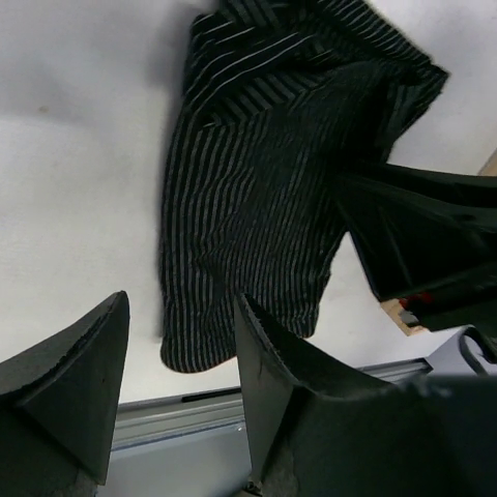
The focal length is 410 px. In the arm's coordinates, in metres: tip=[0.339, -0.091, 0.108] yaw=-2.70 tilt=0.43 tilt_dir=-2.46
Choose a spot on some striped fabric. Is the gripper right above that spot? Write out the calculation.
Striped fabric: at (300, 90)
Going straight down, the gripper lands at: (114, 164)
Offset right in the image ~ 0.080 m
Offset up in the image ~ 0.041 m
Image right, in the arm's axes = (cos(yaw), sin(yaw)) = (cos(-2.70), sin(-2.70)) = (-0.904, -0.427)
Image up, in the arm's axes = (-sin(yaw), cos(yaw)) = (0.427, -0.904)
Move = offset right * image right + offset up * image up = 0.080 * (-0.904, -0.427) + 0.041 * (0.427, -0.904) = (-0.055, -0.071) m
New position = tip + move = (0.339, -0.091) + (-0.055, -0.071) = (0.284, -0.162) m
Length of the move = sqrt((-0.055)**2 + (-0.071)**2) = 0.090 m
Lined up (within 0.02 m)? 0.090 >= 0.02, so no
